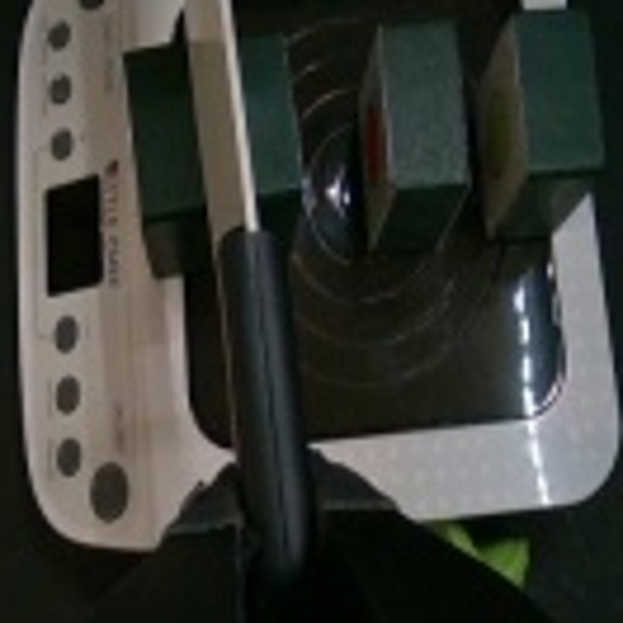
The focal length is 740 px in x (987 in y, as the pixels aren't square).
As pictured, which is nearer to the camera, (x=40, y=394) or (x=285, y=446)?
(x=285, y=446)

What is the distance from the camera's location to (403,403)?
234 mm

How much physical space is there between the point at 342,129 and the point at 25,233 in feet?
0.36

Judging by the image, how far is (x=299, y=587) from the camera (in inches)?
4.48

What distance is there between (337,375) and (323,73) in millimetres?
79

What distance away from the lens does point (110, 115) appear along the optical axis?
251 millimetres

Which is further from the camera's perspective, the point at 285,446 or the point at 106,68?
the point at 106,68

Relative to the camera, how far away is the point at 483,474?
8.85 inches

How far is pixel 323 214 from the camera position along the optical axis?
248mm

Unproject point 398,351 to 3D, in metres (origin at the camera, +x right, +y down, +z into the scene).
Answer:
(0.027, 0.010, 0.238)

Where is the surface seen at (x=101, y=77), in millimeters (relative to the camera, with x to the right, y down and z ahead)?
(-72, -60, 255)

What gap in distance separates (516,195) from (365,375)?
0.06m

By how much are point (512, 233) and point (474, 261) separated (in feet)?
0.04

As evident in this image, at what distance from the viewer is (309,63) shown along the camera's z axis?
0.26 m

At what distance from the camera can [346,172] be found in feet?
0.82

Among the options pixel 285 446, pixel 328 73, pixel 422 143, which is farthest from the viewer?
pixel 328 73

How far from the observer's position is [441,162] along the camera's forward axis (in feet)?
0.69

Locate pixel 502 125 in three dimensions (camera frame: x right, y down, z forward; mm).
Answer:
(55, -40, 226)

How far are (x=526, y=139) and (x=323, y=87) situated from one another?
7.5 centimetres

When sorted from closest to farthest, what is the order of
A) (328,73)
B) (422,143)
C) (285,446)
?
(285,446), (422,143), (328,73)

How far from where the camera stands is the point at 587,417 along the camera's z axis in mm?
230

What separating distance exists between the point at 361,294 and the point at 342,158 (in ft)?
0.12
